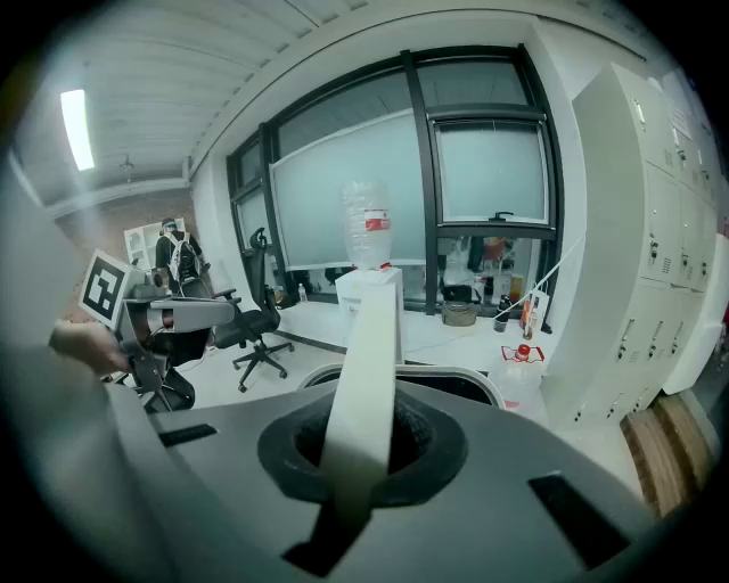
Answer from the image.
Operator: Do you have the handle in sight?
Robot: Yes
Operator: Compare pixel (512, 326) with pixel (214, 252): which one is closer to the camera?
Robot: Depth-wise, of pixel (512, 326) and pixel (214, 252), the nearer is pixel (512, 326).
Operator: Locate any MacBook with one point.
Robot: I'd need a view that shows the MacBook, and this one doesn't.
